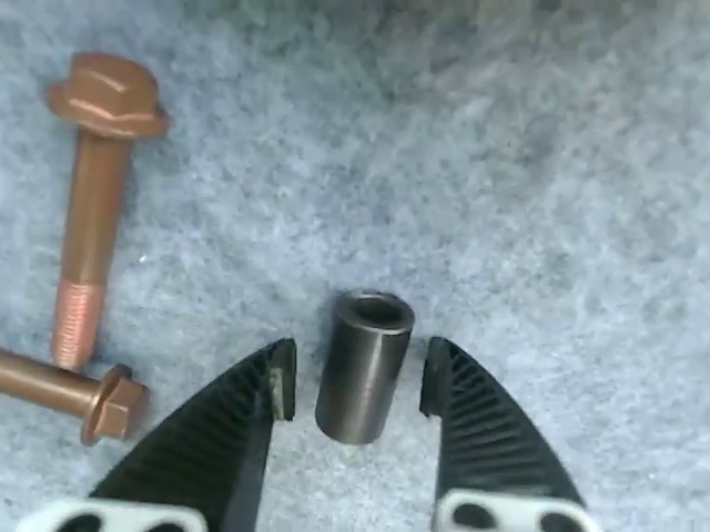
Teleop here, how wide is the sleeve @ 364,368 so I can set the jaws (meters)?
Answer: 0.017 m.
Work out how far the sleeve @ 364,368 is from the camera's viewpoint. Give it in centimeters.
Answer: 10.6 cm.
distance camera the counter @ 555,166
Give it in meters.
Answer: 0.104 m.
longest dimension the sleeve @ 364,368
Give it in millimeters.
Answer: 35 mm.
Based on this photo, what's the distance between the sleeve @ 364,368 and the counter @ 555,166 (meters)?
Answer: 0.058 m.
